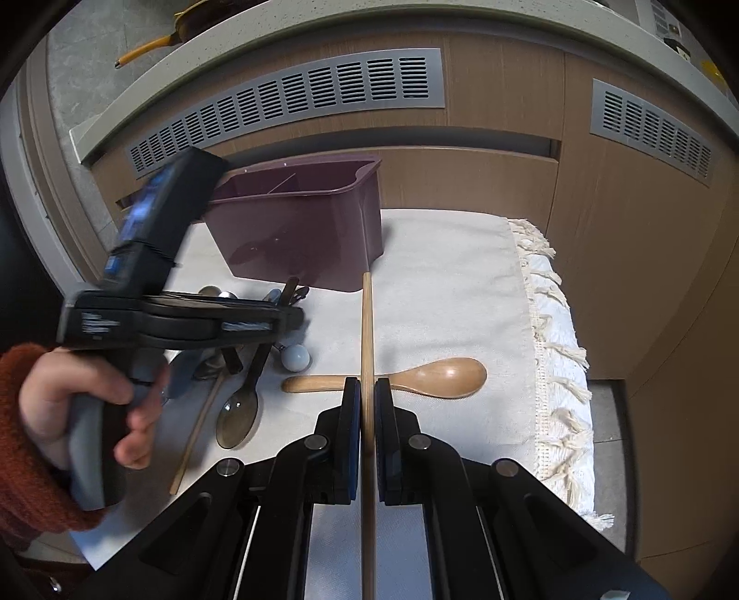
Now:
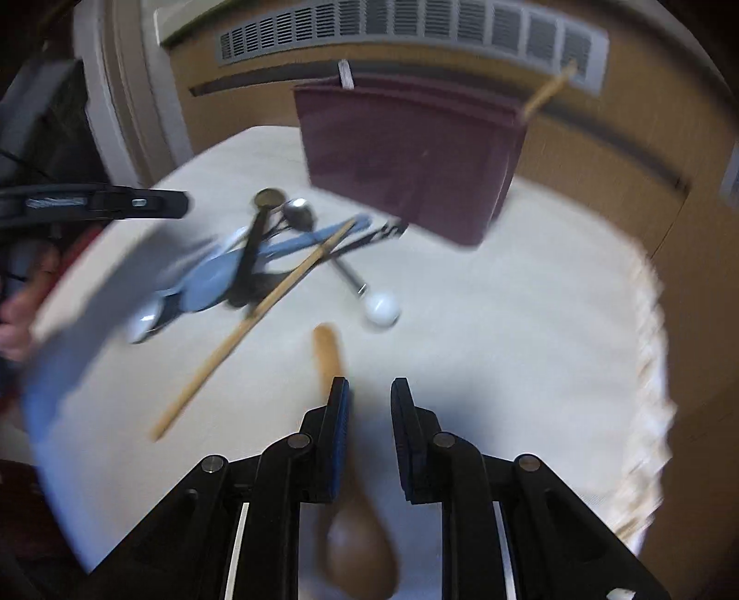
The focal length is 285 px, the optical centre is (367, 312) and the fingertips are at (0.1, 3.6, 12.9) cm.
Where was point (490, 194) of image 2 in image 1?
[359, 242]
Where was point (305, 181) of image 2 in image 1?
[228, 272]
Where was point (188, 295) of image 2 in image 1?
[165, 389]
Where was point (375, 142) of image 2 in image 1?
[265, 233]
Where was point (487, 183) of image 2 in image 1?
[351, 234]
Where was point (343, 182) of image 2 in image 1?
[256, 267]
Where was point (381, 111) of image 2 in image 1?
[260, 210]
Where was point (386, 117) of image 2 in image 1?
[265, 214]
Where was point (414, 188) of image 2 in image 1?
[304, 260]
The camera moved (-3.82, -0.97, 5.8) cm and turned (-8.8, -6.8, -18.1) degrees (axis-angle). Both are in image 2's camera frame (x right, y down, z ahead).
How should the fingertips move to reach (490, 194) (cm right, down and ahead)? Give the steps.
Same point in image 1: (359, 242)
Lens distortion: too large to triangulate
Estimated depth ~ 15.4 cm
Right of the camera ~ 7.6 cm
Down from the camera ~ -7.3 cm
From the fingertips = (right, down, depth) - fingertips = (7.6, -7.3, 15.4) - (0.1, 3.6, 12.9) = (7.5, -10.9, 2.5) cm
If I closed now, would that point be between the fingertips? no
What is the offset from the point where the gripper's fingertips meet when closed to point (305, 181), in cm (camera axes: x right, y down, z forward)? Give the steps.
Same point in image 1: (228, 272)
Lens distortion: too large to triangulate
Estimated depth ~ 25.2 cm
Right of the camera ~ -6.1 cm
Down from the camera ~ -12.8 cm
From the fingertips = (right, down, depth) - fingertips = (-6.1, -12.8, 25.2) - (0.1, 3.6, 12.9) = (-6.2, -16.4, 12.3) cm
If I closed now, would that point be between the fingertips? no
